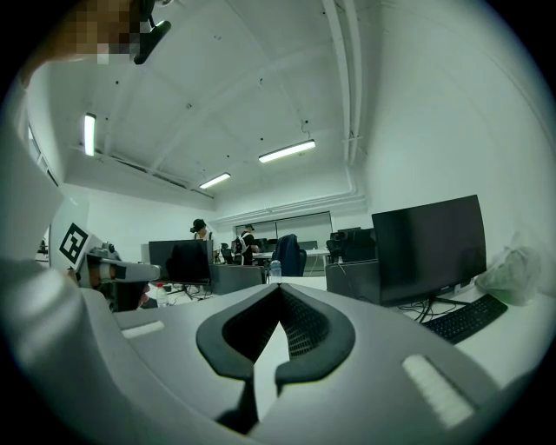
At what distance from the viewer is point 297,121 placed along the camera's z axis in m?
2.278

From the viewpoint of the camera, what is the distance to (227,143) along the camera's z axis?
2.736 m

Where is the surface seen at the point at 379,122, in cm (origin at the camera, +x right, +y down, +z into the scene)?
(147.1, -143.7, 138.0)

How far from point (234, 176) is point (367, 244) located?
412.0cm

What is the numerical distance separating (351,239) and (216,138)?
11.179ft

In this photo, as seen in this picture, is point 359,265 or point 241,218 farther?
point 241,218

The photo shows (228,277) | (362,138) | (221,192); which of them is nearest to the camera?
(228,277)

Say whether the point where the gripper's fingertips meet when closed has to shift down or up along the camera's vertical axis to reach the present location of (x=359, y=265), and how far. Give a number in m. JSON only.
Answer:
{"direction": "down", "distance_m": 0.160}

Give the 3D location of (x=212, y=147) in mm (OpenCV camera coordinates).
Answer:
(-1655, -1765, 2762)

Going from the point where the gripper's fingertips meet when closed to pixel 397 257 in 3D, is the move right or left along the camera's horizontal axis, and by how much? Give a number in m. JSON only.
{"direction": "right", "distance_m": 0.446}

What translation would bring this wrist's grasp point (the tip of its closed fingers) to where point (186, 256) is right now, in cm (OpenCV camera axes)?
(-72.3, 24.2, 76.6)

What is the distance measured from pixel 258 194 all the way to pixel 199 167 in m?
2.018

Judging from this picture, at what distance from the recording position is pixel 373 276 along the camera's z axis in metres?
0.489

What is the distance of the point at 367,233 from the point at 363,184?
7.875 feet

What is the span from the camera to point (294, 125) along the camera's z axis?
7.826ft

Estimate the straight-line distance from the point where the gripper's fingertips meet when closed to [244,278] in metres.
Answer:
0.795

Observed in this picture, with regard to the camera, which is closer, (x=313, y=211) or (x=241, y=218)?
(x=313, y=211)

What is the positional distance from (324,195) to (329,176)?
54.4 cm

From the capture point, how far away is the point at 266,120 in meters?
2.244

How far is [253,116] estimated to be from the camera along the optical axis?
84.13 inches

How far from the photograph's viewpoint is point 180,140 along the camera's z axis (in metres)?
2.312

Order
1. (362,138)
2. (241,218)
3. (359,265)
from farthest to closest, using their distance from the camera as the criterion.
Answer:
(241,218) → (362,138) → (359,265)

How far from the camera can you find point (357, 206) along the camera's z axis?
321.6 cm

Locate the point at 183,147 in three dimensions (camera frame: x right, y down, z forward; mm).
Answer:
(-2365, -1769, 2544)

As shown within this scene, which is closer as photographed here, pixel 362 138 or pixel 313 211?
pixel 362 138

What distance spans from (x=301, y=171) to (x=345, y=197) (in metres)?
1.415

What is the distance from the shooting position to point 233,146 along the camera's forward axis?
112.09 inches
